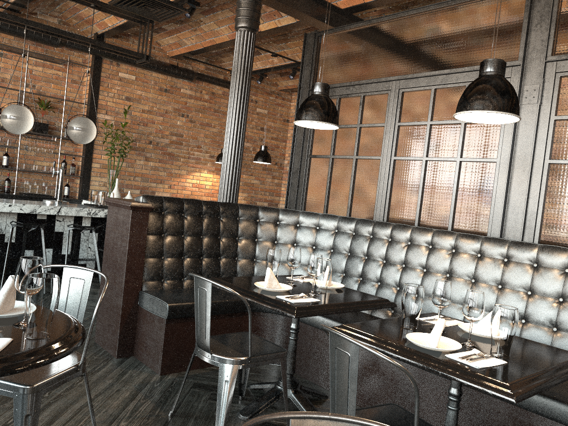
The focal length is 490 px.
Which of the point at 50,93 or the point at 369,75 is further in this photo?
the point at 50,93

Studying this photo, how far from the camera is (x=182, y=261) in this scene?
393 centimetres

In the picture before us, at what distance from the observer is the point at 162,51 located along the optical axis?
27.7ft

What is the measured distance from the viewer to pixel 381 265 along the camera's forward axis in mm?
3793

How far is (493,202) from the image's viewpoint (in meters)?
3.67

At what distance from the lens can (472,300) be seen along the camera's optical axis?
213 centimetres

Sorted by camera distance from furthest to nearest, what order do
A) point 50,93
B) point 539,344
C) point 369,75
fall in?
point 50,93, point 369,75, point 539,344

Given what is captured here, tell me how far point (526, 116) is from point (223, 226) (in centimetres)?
250

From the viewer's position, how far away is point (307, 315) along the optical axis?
8.34ft

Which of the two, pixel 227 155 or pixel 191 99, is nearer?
pixel 227 155

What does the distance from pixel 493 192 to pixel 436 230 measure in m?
0.56

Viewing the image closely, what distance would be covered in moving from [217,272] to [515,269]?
2273 mm

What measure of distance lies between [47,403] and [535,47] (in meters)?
3.94

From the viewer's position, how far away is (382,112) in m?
4.51

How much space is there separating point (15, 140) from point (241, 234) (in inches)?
199

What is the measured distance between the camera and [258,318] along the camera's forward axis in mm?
3854

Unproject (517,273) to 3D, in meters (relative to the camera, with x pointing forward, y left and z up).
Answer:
(3.05, -1.45, -0.37)

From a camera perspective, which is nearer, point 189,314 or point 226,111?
point 189,314

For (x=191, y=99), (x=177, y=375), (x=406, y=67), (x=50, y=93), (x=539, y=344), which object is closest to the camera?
(x=539, y=344)

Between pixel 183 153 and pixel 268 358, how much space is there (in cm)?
674

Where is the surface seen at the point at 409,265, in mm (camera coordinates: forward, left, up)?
(3620, -921, -390)

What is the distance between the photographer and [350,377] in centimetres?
174

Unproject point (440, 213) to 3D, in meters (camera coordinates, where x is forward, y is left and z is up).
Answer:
(4.01, -1.28, -0.01)
